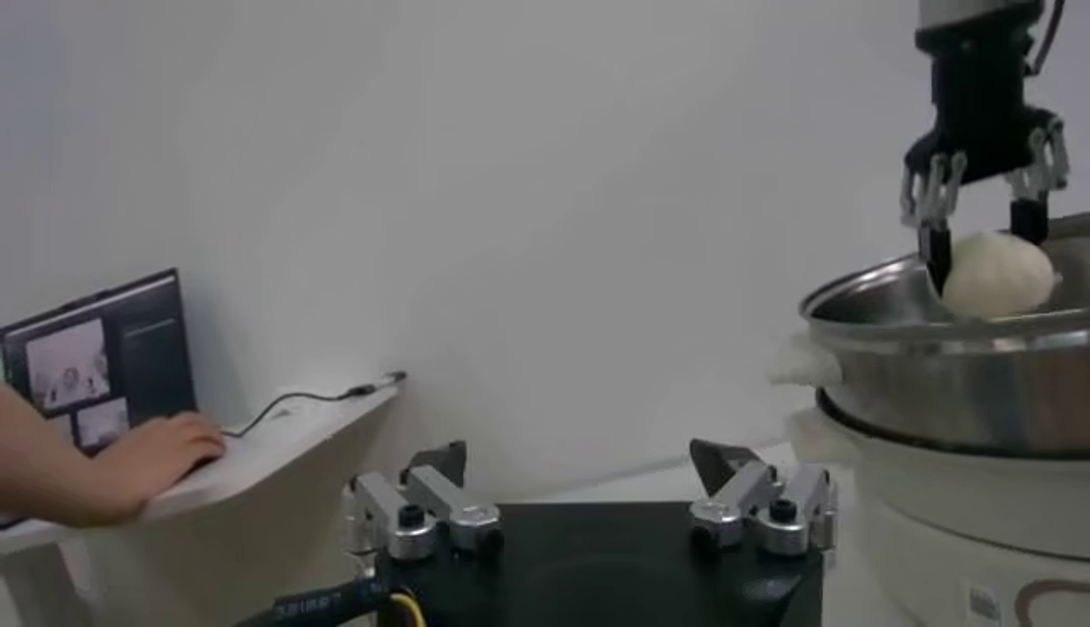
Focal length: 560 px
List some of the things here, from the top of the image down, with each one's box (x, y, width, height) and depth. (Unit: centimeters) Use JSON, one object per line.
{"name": "silver metal steamer pot", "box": [800, 215, 290, 243], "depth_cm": 30.0}
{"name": "white electric cooker", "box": [772, 215, 318, 412], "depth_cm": 28.7}
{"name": "black laptop", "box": [0, 269, 196, 186], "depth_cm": 87.0}

